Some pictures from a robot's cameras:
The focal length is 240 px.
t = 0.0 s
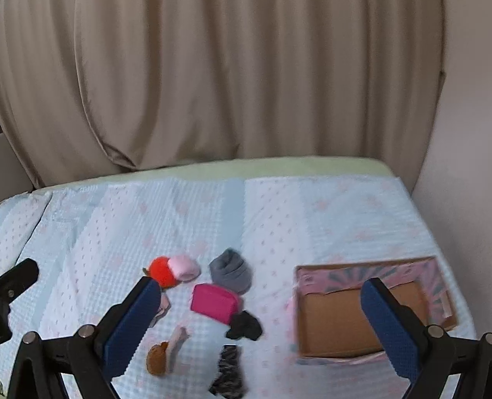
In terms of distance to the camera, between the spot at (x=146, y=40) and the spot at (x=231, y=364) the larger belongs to the spot at (x=146, y=40).
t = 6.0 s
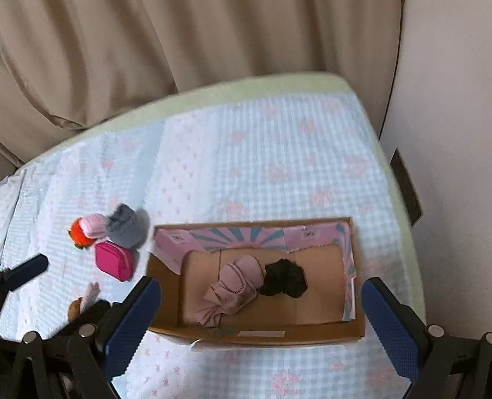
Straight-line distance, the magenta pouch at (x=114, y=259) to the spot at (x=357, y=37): 86.7 cm.
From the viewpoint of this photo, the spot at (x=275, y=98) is 62.6 cm away.
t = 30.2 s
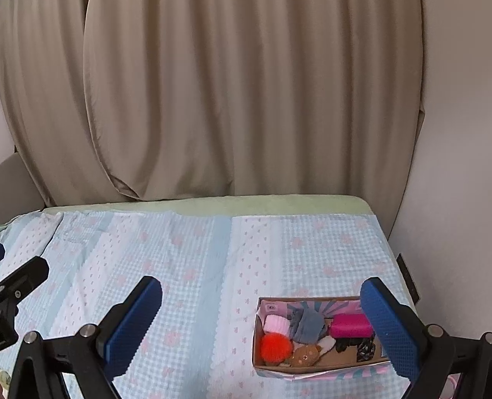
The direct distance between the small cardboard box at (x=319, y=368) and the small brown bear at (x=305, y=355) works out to 5.8 cm.
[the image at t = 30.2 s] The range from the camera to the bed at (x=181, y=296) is 64.4 cm.
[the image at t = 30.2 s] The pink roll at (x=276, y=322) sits 50.3 cm from the camera.
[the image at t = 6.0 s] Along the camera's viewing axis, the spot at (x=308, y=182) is 47.2 cm out.
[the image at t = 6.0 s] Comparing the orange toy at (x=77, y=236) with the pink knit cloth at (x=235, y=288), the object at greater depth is the orange toy.
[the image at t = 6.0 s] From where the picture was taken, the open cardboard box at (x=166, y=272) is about 38.9 cm away.
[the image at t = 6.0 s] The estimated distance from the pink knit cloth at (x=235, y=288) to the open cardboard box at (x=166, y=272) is 12.6 cm.
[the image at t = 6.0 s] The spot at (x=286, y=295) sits 37.0 cm from the camera.
